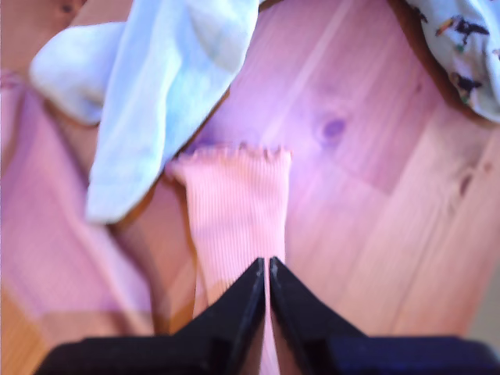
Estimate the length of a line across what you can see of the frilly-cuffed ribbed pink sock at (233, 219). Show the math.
Real size ≈ 5.7 cm
Edges: (190, 230), (286, 207)
Size in pixels = √((286 − 190)² + (230 − 207)²) = 99 px
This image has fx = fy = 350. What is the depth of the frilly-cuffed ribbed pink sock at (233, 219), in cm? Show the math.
Distance = focal length × real size ÷ size in pixels = 350 × 5.7 ÷ 99 = 20.2 cm
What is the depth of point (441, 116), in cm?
24.3
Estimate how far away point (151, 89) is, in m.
0.181
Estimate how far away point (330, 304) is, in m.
0.222
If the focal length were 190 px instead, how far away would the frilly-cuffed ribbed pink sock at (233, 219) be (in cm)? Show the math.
Distance = focal length × real size ÷ size in pixels = 190 × 5.7 ÷ 99 = 10.9 cm
